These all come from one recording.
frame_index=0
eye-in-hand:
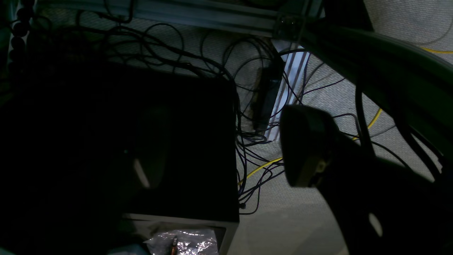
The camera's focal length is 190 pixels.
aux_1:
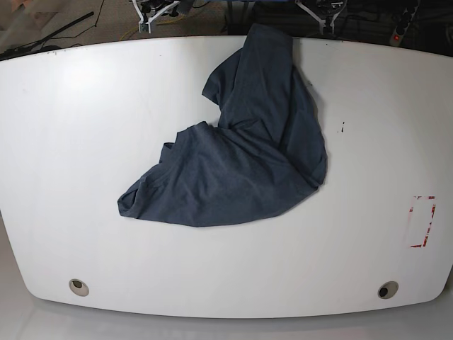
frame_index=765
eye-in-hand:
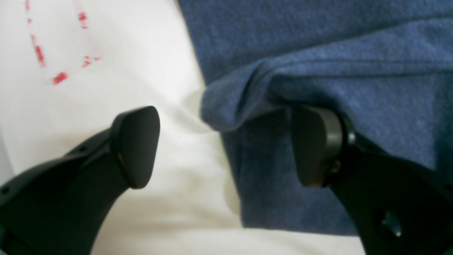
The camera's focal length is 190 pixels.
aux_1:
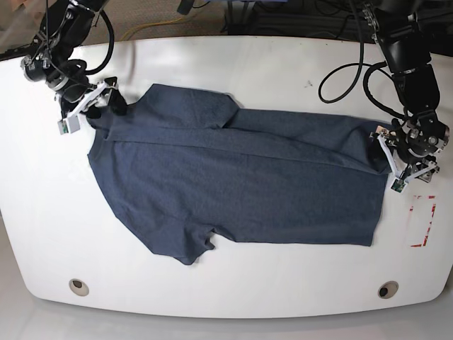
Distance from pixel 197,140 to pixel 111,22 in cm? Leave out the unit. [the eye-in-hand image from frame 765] 14
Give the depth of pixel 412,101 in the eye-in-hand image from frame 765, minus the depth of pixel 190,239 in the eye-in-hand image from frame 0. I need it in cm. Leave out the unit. -14
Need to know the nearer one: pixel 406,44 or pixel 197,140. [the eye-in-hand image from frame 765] pixel 406,44
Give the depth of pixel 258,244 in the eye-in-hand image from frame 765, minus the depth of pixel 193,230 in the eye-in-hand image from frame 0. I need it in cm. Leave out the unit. -8
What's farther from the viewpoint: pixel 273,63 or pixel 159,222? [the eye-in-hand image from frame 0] pixel 273,63
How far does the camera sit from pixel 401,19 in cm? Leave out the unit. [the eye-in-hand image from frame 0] 57
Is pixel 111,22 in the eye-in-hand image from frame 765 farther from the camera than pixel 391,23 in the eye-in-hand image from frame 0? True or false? false
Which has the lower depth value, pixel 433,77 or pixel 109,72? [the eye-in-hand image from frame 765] pixel 433,77
